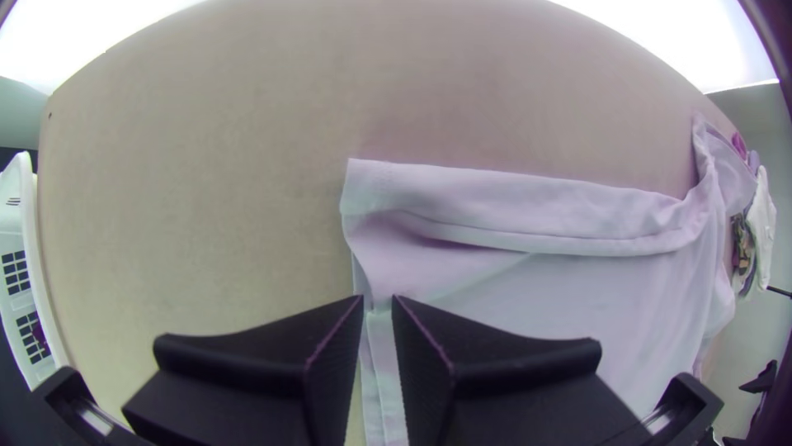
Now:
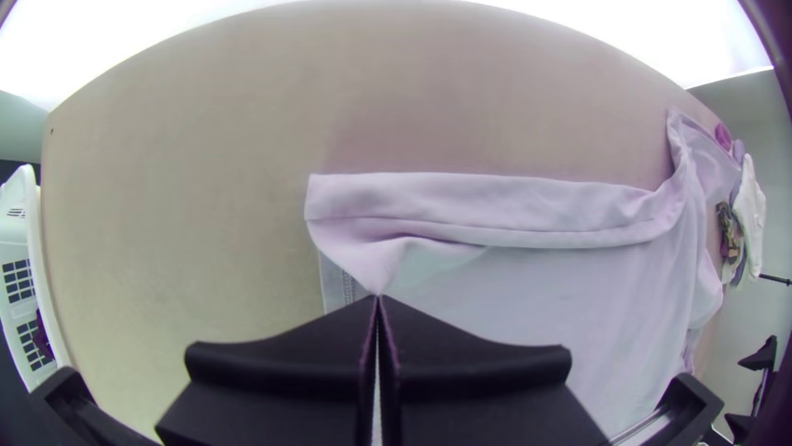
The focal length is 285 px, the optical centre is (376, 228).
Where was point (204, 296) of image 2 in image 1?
[216, 302]
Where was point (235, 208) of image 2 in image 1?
[254, 203]
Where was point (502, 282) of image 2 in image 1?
[541, 290]
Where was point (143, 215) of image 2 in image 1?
[148, 209]
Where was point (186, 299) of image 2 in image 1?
[196, 304]
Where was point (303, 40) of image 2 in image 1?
[334, 18]
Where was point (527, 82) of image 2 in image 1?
[570, 79]
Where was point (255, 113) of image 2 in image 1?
[279, 95]
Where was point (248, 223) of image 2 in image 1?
[269, 221]
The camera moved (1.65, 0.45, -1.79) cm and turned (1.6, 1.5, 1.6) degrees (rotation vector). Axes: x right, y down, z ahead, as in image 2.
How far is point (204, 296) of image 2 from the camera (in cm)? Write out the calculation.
Match in image 1: (216, 302)
Lens distortion: too large to triangulate
Depth ≈ 15.3 cm
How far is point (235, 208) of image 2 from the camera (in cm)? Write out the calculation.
Match in image 1: (254, 203)
Lens distortion: too large to triangulate
Depth ≈ 15.2 cm
